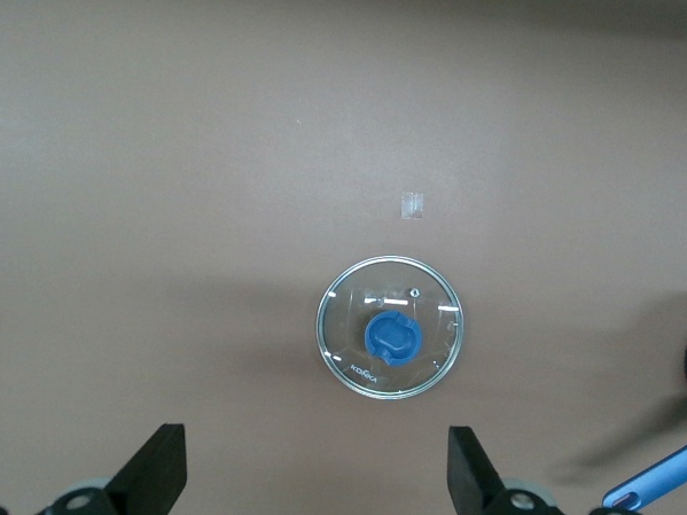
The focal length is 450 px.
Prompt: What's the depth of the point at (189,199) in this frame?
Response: 20.1 in

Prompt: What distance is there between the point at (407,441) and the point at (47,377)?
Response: 17.5 in

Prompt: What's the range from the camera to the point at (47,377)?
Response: 21.0 in

